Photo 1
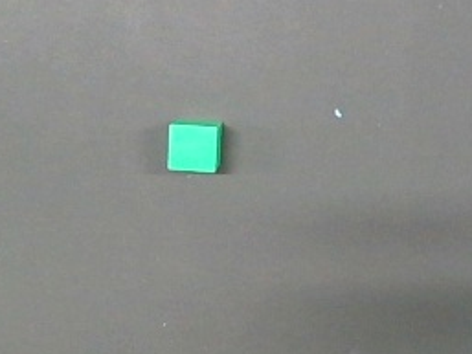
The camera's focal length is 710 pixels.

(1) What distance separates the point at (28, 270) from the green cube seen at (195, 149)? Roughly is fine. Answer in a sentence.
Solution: A string stretched from the point at (28, 270) to the green cube seen at (195, 149) would measure 17 centimeters.
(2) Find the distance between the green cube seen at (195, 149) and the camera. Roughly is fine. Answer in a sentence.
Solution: Seen from the camera, the green cube seen at (195, 149) lies at a depth of 55 centimeters.
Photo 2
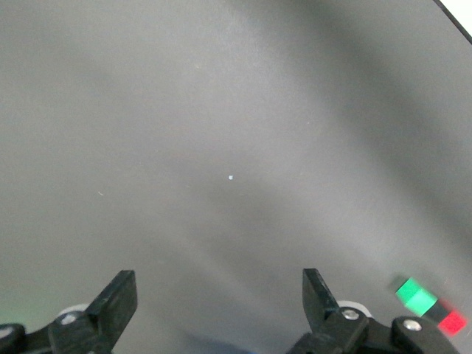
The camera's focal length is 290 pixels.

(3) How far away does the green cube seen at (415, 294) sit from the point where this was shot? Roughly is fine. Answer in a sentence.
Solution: The range from the camera to the green cube seen at (415, 294) is 48 centimeters.
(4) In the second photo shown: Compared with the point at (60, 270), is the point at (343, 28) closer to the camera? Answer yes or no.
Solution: yes
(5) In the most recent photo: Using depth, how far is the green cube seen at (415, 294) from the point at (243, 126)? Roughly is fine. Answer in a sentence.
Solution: The distance from the green cube seen at (415, 294) to the point at (243, 126) is 41 centimeters.
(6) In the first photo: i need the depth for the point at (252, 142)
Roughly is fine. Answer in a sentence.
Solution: Measured from the camera, the point at (252, 142) is 57 centimeters away.
